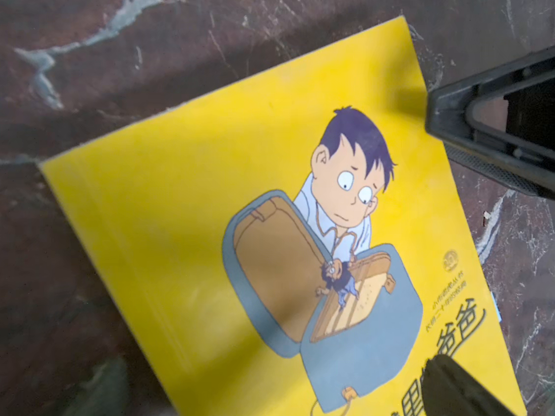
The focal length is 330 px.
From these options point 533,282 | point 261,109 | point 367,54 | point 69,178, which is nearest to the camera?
point 69,178

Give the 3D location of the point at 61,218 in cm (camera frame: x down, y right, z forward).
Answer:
(0.2, -6.0, 9.1)

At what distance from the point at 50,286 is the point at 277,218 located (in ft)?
0.221

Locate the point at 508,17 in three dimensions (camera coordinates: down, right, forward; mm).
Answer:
(-139, 179, 248)

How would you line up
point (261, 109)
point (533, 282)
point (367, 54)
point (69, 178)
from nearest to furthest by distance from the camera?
point (69, 178) → point (261, 109) → point (367, 54) → point (533, 282)

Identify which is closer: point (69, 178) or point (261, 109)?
point (69, 178)

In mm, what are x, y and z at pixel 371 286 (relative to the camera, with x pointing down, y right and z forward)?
(29, 38, 138)

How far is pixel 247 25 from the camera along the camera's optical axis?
120mm

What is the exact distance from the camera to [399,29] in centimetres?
13.6

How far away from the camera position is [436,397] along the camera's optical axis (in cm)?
9.3

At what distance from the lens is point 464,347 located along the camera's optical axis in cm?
17.0

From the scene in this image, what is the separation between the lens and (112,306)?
0.100 m

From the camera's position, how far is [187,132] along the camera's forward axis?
0.094m

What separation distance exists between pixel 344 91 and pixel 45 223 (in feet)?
0.346

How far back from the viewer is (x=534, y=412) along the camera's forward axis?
0.291 meters

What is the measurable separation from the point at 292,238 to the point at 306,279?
1.6 centimetres

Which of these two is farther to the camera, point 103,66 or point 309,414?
point 309,414

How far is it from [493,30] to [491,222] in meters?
0.131

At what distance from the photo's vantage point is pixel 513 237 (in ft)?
0.855

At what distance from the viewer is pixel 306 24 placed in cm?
13.6

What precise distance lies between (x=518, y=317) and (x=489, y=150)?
0.695ft

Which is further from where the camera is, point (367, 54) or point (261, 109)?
point (367, 54)

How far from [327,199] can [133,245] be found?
2.67 inches
